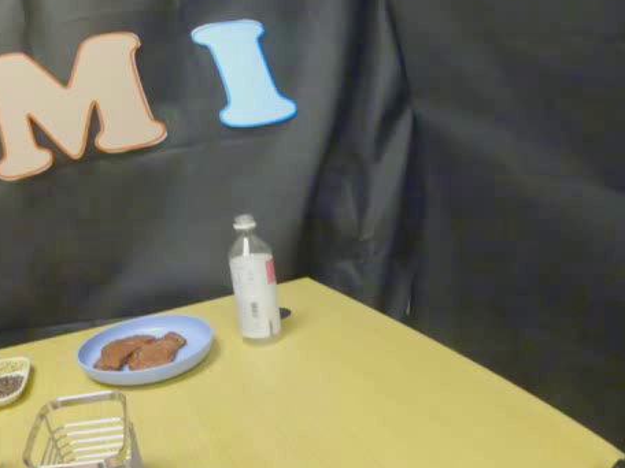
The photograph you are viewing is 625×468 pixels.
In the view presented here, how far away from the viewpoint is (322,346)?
55.7 cm

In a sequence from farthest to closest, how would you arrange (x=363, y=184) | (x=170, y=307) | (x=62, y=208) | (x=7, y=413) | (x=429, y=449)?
(x=363, y=184) > (x=170, y=307) > (x=62, y=208) > (x=7, y=413) > (x=429, y=449)

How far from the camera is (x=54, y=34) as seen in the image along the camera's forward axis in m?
0.73

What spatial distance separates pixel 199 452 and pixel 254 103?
74.5 cm

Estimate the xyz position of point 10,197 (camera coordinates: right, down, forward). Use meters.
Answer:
(-0.546, -0.106, 0.705)

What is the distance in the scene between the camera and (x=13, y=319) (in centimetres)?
71.6

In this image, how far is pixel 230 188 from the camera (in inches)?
33.96

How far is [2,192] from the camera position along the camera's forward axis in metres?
0.70

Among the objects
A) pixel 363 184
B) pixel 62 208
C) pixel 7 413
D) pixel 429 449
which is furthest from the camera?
pixel 363 184

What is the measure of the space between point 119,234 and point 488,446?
72.9cm

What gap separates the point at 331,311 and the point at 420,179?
1.583ft

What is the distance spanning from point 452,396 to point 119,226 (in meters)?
0.66

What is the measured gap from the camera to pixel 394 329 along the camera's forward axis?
58.4 cm

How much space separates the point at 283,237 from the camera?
34.90 inches

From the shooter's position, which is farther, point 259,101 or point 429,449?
point 259,101

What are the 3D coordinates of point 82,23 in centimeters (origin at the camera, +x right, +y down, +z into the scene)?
(-39.3, -53.0, 75.2)

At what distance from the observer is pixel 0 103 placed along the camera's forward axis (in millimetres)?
688

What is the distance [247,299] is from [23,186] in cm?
51.0

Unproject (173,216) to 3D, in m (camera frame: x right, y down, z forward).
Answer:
(-0.260, -0.040, 0.829)

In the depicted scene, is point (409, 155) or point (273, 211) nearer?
point (273, 211)

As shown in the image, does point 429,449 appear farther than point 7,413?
No

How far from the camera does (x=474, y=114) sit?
850 mm

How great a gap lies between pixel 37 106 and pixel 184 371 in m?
0.64
